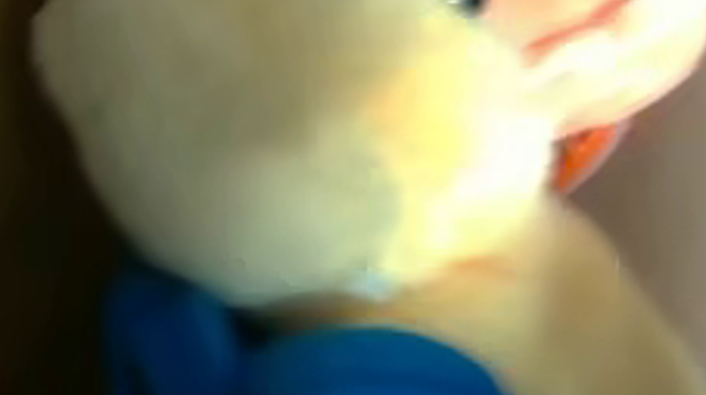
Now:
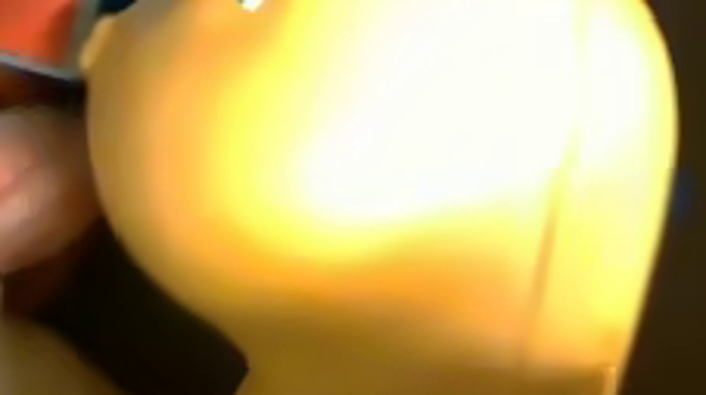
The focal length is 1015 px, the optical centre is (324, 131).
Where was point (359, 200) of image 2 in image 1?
out of view
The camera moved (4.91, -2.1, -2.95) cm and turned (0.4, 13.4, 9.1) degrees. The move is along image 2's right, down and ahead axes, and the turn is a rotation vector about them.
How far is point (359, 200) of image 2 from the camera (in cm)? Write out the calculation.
In image 1: out of view, so can't triangulate
Depth by eye: about 10.1 cm
